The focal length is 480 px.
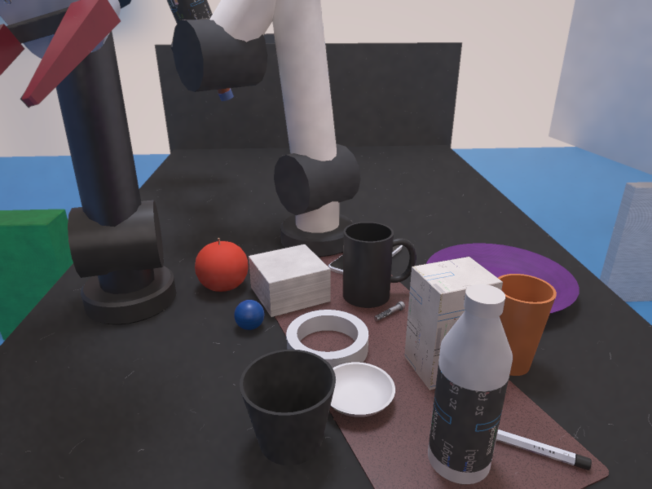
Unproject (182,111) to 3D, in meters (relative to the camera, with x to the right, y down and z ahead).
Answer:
(-0.432, -0.400, 1.452)

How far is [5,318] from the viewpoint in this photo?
212.7cm

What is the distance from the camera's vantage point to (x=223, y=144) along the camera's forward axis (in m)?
1.502

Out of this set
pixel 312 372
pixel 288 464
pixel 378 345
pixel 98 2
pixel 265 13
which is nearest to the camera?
pixel 98 2

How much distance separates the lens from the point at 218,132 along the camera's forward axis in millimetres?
1485

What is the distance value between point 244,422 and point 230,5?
0.584 m

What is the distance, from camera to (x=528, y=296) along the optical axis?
57.1cm

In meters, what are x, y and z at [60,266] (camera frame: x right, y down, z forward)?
(-1.125, 0.095, 2.053)

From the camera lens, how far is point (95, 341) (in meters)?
0.627

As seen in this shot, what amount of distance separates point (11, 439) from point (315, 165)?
53.3 centimetres

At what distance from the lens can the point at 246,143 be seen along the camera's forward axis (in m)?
1.505

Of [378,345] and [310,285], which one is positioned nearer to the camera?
[378,345]

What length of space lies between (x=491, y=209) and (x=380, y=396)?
639 millimetres

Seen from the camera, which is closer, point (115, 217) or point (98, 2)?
point (98, 2)

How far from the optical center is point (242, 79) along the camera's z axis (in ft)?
2.515

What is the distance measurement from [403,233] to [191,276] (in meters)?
0.403

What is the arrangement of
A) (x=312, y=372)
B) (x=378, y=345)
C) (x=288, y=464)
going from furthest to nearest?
(x=378, y=345)
(x=312, y=372)
(x=288, y=464)

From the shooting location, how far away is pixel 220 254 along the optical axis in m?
0.702

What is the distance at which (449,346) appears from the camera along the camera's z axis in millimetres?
396

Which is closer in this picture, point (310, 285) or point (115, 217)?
point (115, 217)

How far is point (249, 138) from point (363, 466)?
1.207m

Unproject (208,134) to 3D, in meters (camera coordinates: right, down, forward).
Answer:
(-0.362, -0.337, 1.487)

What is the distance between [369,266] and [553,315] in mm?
269
